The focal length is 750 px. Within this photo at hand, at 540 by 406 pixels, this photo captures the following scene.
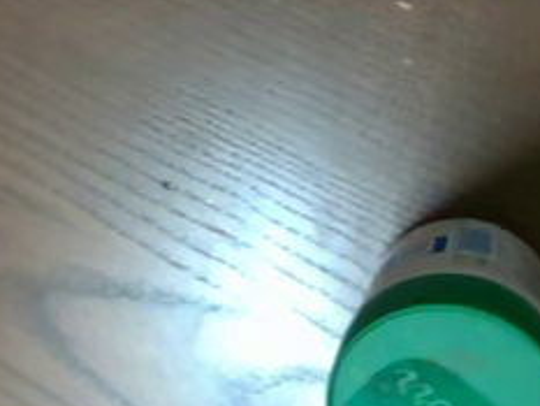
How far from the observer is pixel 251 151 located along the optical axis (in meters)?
0.282

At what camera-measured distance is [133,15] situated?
28.2 centimetres

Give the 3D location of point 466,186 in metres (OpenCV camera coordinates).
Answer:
(0.070, -0.006, 0.261)

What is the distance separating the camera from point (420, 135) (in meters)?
0.262

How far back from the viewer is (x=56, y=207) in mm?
312

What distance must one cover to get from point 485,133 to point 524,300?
0.076 meters

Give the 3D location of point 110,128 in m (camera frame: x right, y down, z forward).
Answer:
(-0.060, -0.027, 0.296)

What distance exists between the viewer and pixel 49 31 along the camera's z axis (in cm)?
29.4

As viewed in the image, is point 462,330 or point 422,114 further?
point 422,114

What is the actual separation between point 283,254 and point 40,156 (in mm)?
104

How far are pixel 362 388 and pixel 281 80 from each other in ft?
0.393

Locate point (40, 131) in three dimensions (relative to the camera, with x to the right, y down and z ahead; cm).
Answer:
(-8.8, -2.7, 30.5)

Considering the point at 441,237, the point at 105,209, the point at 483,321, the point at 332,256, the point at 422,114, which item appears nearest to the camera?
the point at 483,321

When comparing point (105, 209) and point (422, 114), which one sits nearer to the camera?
point (422, 114)

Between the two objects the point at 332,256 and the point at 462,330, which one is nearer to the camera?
the point at 462,330

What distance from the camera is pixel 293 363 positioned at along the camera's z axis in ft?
0.982

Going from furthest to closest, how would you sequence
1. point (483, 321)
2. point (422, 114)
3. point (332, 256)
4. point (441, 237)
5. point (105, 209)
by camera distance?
point (105, 209) → point (332, 256) → point (422, 114) → point (441, 237) → point (483, 321)

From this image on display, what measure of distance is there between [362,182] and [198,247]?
0.233 ft

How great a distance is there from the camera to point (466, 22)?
0.814 feet

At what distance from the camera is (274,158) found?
280 mm

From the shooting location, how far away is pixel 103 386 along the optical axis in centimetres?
32.9

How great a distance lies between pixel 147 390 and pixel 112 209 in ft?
0.263

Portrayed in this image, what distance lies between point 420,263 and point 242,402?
0.125 metres
